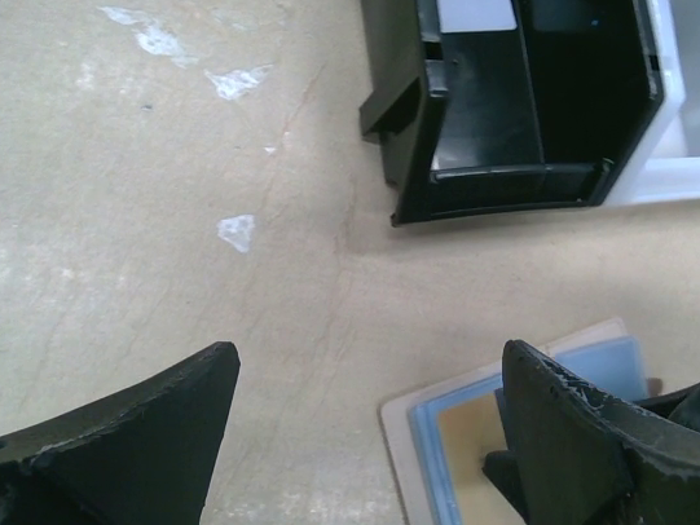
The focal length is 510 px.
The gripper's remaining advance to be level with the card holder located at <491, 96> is 18 cm.
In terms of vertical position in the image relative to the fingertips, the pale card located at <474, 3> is further up.
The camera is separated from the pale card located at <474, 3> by 28 cm.
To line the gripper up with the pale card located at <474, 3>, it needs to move 5 cm right.
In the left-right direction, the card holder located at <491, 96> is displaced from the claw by 6 cm right.
